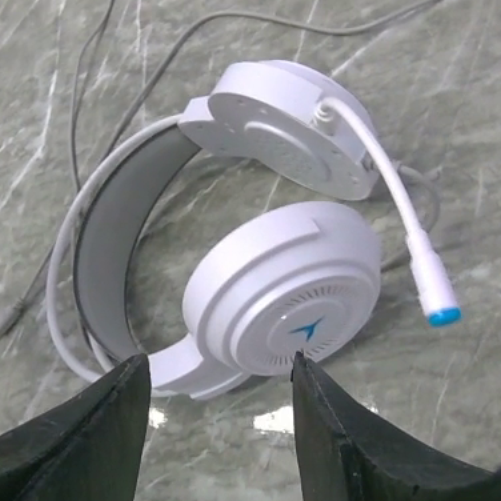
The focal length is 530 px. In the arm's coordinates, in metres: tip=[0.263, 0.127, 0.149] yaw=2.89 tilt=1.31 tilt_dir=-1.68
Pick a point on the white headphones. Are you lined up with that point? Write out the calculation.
White headphones: pixel (287, 284)
Where the gripper would land if lowered straight down: (358, 438)
Offset right in the picture ≈ 0.001 m
Offset up in the picture ≈ 0.049 m
Picture right, in the arm's axes = (cos(yaw), sin(yaw)) = (cos(2.89), sin(2.89)) = (-0.969, 0.249)
Picture up, in the arm's axes = (-sin(yaw), cos(yaw)) = (-0.249, -0.969)
Move = offset right × picture right + offset up × picture up = 0.001 × (-0.969, 0.249) + 0.049 × (-0.249, -0.969) = (-0.013, -0.047) m
Goal = tip + move = (0.263, 0.127) + (-0.013, -0.047) = (0.250, 0.080) m
Distance to move = √((-0.013)² + (-0.047)²) = 0.049 m
Lined up (within 0.02 m)? 0.049 ≥ 0.02, so no
